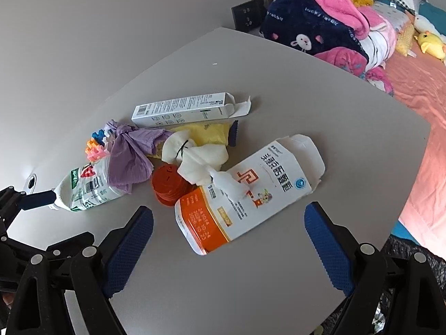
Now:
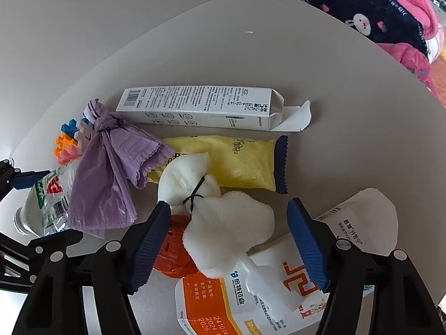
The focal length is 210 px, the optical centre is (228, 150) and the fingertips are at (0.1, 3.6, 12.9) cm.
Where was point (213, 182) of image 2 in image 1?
[193, 141]
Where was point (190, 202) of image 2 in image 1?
[181, 151]
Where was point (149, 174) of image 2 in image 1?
[158, 144]
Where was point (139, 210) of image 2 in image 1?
[154, 165]
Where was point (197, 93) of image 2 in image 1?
[182, 101]
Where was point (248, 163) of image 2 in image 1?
[212, 133]
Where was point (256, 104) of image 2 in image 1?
[216, 101]
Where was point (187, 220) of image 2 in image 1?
[179, 163]
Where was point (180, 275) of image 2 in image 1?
[177, 197]
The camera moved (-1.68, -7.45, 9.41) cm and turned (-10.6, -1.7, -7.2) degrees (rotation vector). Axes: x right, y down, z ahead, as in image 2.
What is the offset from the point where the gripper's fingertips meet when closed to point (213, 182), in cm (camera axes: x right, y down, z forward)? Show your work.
Match in image 1: (193, 141)
Lens distortion: small
Without the rotation = (193, 141) rotated by (10.6, 1.7, 7.2) degrees = (202, 97)
Disparity in y = 97 - 182 = -85 px
Pixels from centre = 97 - 150 = -53 px
Depth = (focal length · move down - pixels from centre · move ahead) / disparity = (210 · (-7.45) - (-53) · 9.41) / (-85) = (-1564.5 - (-498.73)) / (-85) = -1065.77 / (-85) = 12.5 cm
Right of the camera = (x - centre x) · depth / focal length = (213 - 228) · 12.5 / 210 = -0.9 cm
Down from the camera = (y - centre y) · depth / focal length = (182 - 150) · 12.5 / 210 = 1.9 cm
From the fingertips = (right, down, depth) - fingertips = (-0.9, 1.9, 12.5) - (0.1, 3.6, 12.9) = (-1.0, -1.7, -0.4) cm
Is that point where the fingertips would close? maybe
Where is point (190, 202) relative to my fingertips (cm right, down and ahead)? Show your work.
Match in image 1: (181, 151)
Lens distortion: small
Without the rotation = (181, 151) rotated by (10.6, 1.7, 7.2) degrees = (189, 106)
Disparity in y = 106 - 202 = -96 px
Pixels from centre = 106 - 150 = -44 px
Depth = (focal length · move down - pixels from centre · move ahead) / disparity = (210 · (-7.45) - (-44) · 9.41) / (-96) = (-1564.5 - (-414.04)) / (-96) = -1150.46 / (-96) = 12.0 cm
Right of the camera = (x - centre x) · depth / focal length = (190 - 228) · 12.0 / 210 = -2.2 cm
Down from the camera = (y - centre y) · depth / focal length = (202 - 150) · 12.0 / 210 = 3.0 cm
From the fingertips = (right, down, depth) - fingertips = (-2.2, 3.0, 12.0) - (0.1, 3.6, 12.9) = (-2.3, -0.6, -0.9) cm
Is that point where the fingertips would close? maybe
